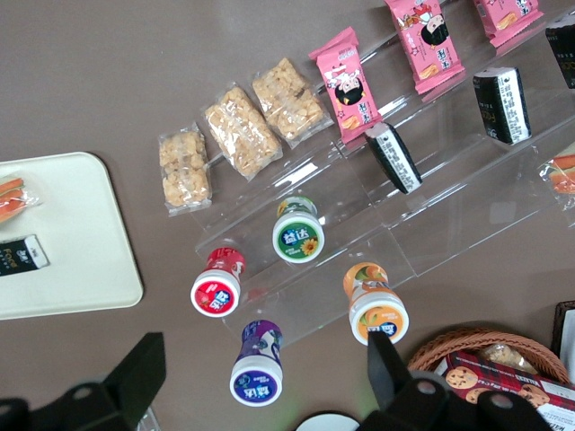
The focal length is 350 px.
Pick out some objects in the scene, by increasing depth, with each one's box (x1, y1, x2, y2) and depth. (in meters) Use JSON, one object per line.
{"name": "orange bottle", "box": [343, 262, 409, 345], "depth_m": 0.326}
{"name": "black snack box", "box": [473, 67, 531, 145], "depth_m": 0.342}
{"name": "purple bottle", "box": [230, 320, 283, 407], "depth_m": 0.355}
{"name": "black snack box", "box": [365, 122, 422, 194], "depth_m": 0.359}
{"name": "pink snack packet", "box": [385, 0, 464, 94], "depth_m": 0.391}
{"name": "pink snack packet", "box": [309, 27, 382, 144], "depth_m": 0.405}
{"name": "clear acrylic display stand", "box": [193, 0, 575, 345], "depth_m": 0.522}
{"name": "red cookie box", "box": [435, 352, 575, 431], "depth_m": 0.531}
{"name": "black snack box", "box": [0, 234, 49, 277], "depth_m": 0.538}
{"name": "white tray", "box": [0, 153, 143, 320], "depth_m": 0.550}
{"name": "brown wicker basket", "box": [408, 328, 571, 384], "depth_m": 0.560}

